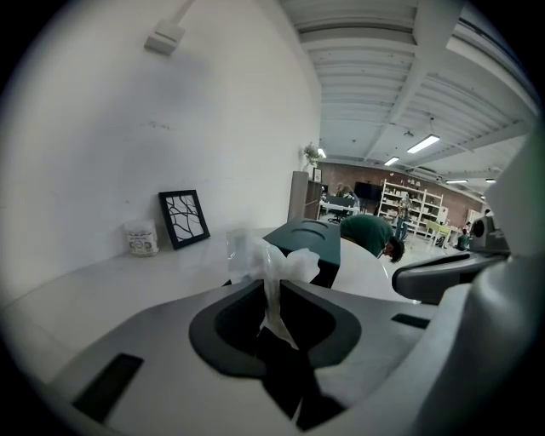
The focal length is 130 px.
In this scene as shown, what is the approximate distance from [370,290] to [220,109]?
2.140 feet

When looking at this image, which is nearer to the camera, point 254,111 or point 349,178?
point 254,111

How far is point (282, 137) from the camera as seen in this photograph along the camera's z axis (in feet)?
2.42

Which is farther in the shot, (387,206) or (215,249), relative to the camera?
(387,206)

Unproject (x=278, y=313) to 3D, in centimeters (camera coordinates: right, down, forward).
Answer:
(0.5, 8.5, 9.9)

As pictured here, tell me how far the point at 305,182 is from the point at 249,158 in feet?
1.87

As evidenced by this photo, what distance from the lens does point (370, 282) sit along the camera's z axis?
0.22 meters

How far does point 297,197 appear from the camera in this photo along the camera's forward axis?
3.352 ft

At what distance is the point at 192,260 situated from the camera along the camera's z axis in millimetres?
260

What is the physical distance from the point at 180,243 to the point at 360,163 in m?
5.15

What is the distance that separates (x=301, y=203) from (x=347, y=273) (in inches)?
31.79

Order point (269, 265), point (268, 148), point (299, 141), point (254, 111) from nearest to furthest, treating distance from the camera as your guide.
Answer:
point (269, 265)
point (254, 111)
point (268, 148)
point (299, 141)

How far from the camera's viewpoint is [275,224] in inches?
35.78

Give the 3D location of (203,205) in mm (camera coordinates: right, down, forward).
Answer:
(-225, -43, 399)

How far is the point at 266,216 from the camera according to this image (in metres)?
0.77

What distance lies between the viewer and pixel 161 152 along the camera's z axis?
24.4 cm

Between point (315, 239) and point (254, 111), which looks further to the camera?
point (254, 111)

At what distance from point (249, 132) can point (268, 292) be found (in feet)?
1.94

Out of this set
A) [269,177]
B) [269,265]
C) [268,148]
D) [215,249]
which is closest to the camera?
[269,265]

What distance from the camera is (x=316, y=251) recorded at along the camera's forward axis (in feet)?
0.70

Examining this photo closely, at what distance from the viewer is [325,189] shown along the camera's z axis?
4240 mm

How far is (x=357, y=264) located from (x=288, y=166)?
795mm

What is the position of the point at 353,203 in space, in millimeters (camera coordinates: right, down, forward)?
(1933, -342, 2738)
